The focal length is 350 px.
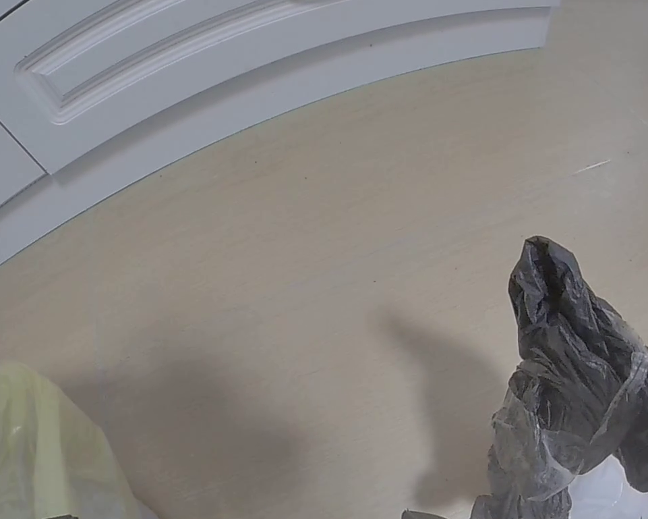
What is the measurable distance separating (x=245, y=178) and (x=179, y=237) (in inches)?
4.19

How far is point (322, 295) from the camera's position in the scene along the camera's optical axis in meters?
0.316

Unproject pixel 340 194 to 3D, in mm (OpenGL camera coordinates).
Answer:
(19, 68, -384)

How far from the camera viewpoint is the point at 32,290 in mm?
360

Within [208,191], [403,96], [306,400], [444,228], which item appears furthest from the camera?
[403,96]

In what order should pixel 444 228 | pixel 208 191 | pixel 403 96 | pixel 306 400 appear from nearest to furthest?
pixel 306 400, pixel 444 228, pixel 208 191, pixel 403 96

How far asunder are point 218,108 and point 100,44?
0.532ft

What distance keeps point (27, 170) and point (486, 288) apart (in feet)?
1.686

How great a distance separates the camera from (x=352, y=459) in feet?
0.768

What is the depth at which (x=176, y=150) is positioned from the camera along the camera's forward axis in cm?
44.0

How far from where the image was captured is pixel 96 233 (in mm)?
398

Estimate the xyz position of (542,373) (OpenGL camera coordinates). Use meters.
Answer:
(0.114, -0.051, -0.165)

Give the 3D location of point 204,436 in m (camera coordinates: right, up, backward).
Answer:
(-0.094, -0.143, -0.248)

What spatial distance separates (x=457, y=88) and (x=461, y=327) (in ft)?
1.183

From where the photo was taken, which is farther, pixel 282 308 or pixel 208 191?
pixel 208 191

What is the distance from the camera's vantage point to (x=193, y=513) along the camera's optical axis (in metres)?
0.211

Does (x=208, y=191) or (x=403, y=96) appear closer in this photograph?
(x=208, y=191)

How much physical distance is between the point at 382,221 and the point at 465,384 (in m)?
0.170

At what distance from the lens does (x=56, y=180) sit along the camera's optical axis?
370mm

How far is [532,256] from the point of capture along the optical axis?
148 mm

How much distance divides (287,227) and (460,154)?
21.7 centimetres

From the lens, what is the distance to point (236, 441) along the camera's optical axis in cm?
24.5

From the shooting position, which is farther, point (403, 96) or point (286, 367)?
point (403, 96)
